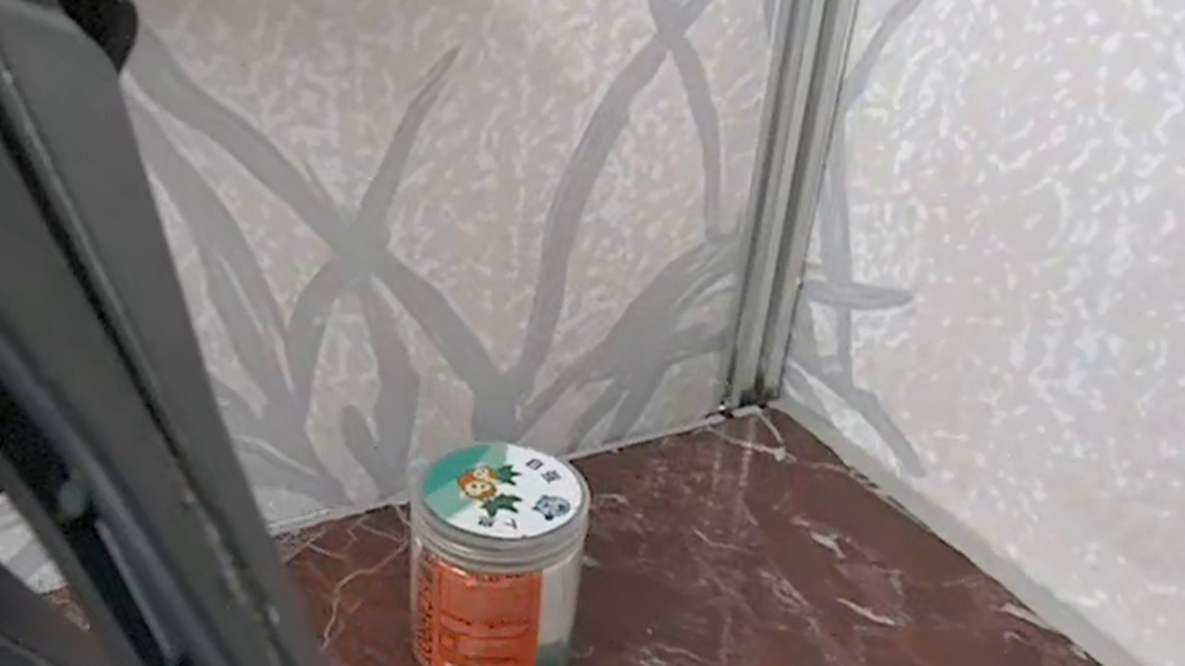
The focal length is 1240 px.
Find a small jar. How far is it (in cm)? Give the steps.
Position in the image: (498, 518)
Edge pixels: (412, 570), (580, 570)
Size in pixels = 580 - 412 = 168 px
Actual size: about 7.8 cm
Distance = focal length * actual size / size in pixels = 1240 * 7.8 / 168 = 57.6 cm
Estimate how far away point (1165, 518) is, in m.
0.63
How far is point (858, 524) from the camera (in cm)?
72.2
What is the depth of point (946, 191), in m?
0.71
